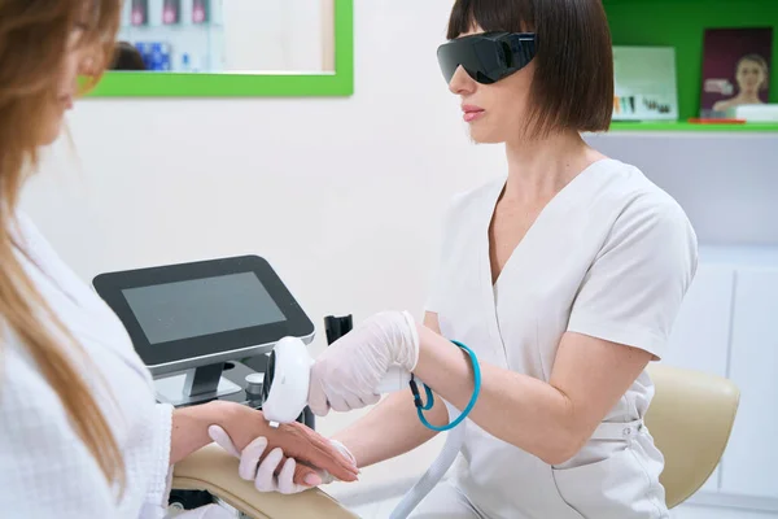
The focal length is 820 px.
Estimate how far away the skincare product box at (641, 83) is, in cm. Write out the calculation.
Edge pixels: (644, 46), (644, 121)
Physical size ≈ 24.7 cm
Size in pixels = 121 - 46 = 75 px
Distance from the camera = focal length * physical size / size in pixels = 820 * 24.7 / 75 = 270.1 cm
